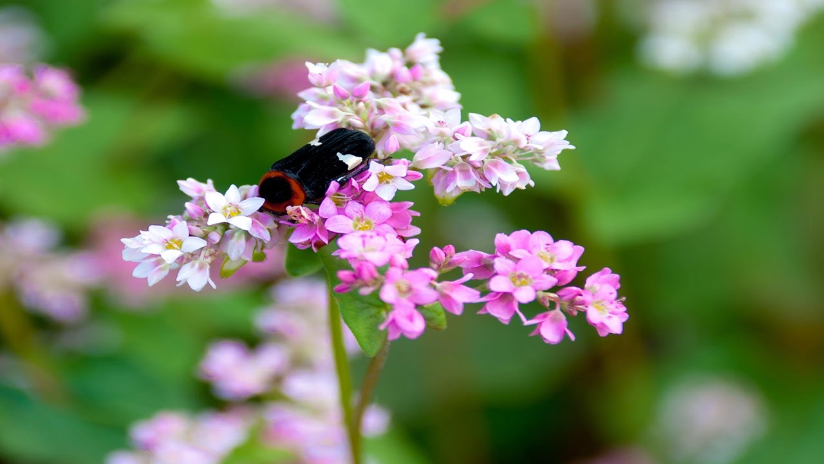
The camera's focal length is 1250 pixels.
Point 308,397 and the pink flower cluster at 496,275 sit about 0.059 meters from each other.
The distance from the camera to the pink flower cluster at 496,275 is 0.133 meters.
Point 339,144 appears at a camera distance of 0.137 meters.
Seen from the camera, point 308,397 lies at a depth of 0.184 meters.
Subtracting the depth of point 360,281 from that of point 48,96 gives 0.048 meters.
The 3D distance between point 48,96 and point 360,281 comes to 0.071 meters.
